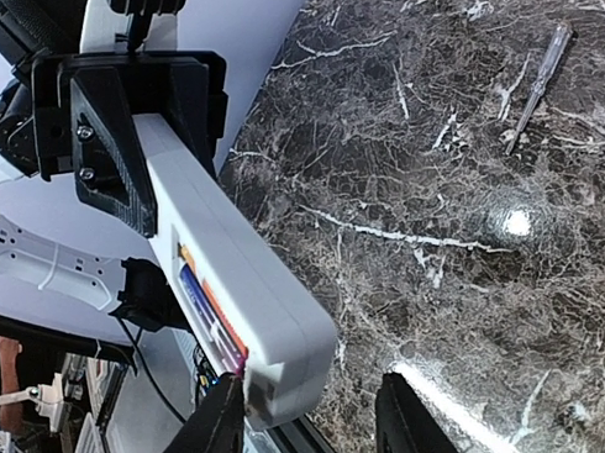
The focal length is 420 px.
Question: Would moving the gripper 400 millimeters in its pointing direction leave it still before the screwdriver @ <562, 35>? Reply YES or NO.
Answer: NO

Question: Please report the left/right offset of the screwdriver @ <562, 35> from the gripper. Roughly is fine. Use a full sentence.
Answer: The side-to-side move that centers the gripper on the screwdriver @ <562, 35> is 8 inches to the right.

